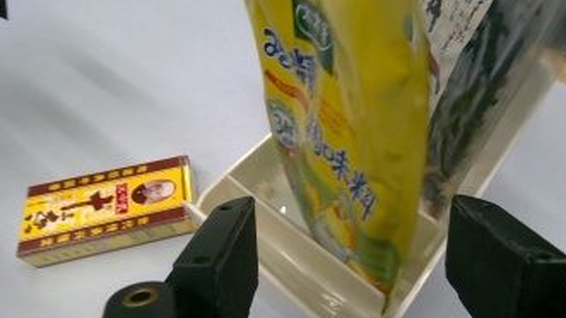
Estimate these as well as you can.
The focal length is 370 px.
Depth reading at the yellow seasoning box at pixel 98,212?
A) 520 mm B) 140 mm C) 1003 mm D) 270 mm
D
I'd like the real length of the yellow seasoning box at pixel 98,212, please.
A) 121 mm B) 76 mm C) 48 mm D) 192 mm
A
